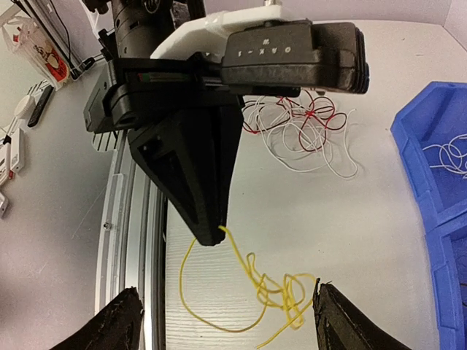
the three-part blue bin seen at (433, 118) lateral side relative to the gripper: right
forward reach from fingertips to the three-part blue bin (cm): 19.5
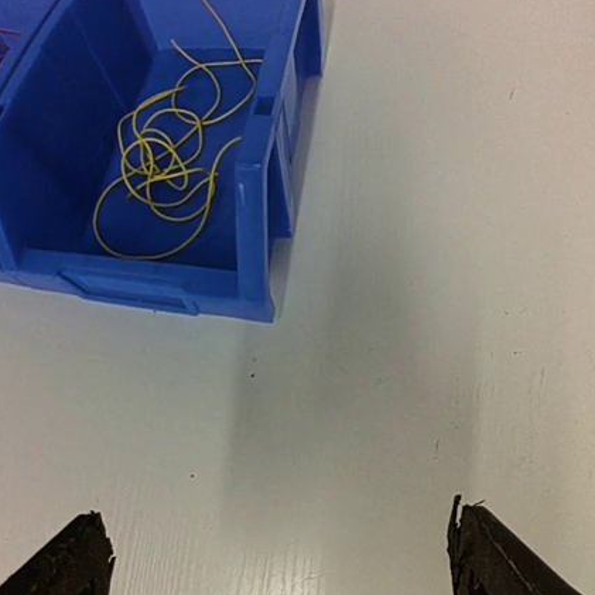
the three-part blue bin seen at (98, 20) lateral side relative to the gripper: left
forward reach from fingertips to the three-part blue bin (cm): 26.0
